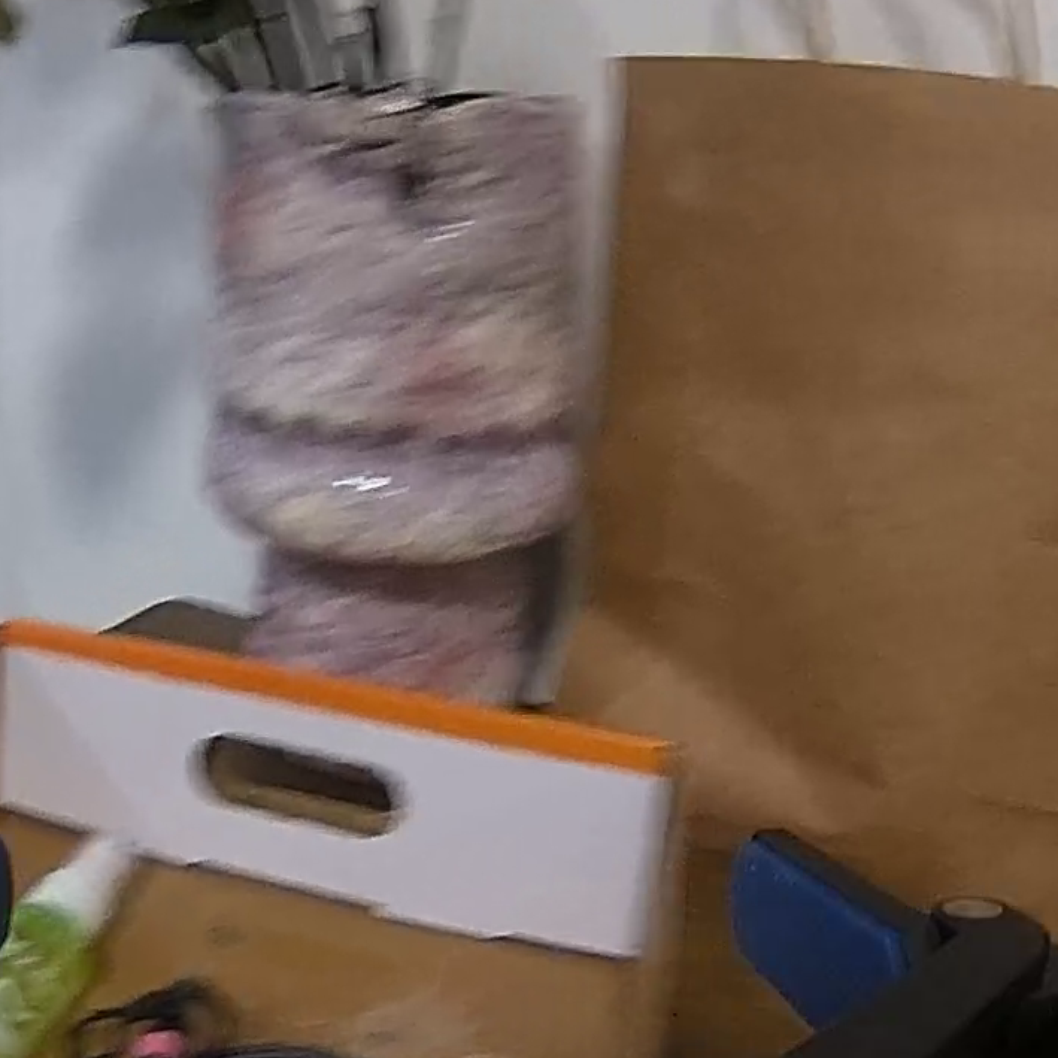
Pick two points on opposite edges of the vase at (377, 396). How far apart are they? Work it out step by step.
Actual size ≈ 11.8 cm
Endpoints: (218, 392), (576, 401)
Apparent size = √((576 − 218)² + (401 − 392)²) = 358 px
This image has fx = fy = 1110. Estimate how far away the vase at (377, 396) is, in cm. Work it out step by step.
Depth = focal length × actual size ÷ apparent size = 1110 × 11.8 ÷ 358 = 36.6 cm
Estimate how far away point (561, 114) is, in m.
0.322
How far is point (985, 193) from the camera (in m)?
0.275
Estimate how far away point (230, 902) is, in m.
0.340
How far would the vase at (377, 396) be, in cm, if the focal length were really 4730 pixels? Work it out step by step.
Depth = focal length × actual size ÷ apparent size = 4730 × 11.8 ÷ 358 = 155.9 cm
